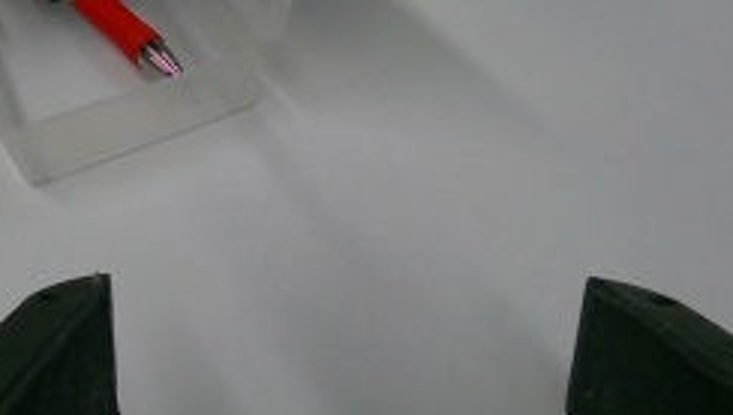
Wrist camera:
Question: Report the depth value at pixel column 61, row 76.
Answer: Close to 0.194 meters.

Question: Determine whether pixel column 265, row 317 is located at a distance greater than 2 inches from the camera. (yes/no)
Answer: Yes

